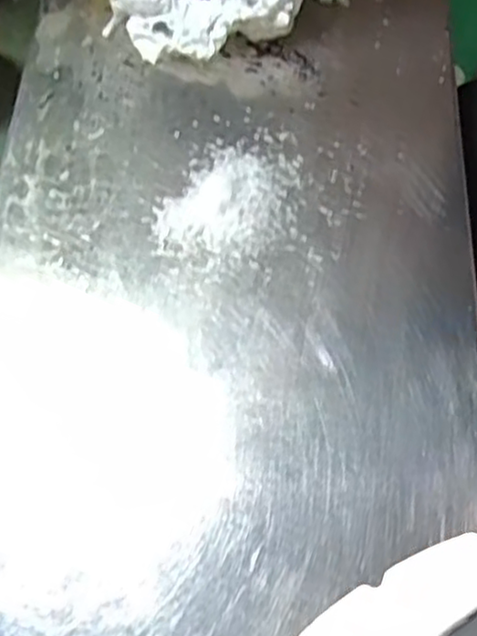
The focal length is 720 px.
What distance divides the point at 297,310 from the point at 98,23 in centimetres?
20.8

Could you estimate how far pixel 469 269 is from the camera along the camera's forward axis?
0.34 metres

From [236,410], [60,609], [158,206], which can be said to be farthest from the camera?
[158,206]

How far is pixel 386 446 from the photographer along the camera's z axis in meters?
0.30

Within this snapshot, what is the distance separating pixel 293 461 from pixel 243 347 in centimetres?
5.8

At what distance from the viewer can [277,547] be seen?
0.28 metres

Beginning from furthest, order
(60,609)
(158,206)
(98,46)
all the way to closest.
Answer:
(98,46), (158,206), (60,609)

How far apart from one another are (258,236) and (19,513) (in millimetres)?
162

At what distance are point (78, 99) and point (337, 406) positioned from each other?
0.703ft

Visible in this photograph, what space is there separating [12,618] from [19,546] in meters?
0.03

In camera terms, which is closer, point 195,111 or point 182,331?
point 182,331

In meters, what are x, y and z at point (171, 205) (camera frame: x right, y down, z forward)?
(-0.032, -0.055, 0.362)

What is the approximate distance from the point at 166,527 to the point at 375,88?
0.26 meters

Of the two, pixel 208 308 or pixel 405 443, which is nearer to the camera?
pixel 405 443

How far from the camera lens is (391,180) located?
365 millimetres

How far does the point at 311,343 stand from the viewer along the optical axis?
32.6 cm

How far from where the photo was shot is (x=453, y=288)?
335mm

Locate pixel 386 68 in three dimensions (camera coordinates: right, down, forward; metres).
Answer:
(0.083, -0.139, 0.400)

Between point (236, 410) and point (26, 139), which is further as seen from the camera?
point (26, 139)

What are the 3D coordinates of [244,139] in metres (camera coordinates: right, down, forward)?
(0.004, -0.093, 0.379)

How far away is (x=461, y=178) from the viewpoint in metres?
0.36

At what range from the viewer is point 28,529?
295 millimetres

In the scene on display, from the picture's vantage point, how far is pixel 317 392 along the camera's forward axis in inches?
12.38
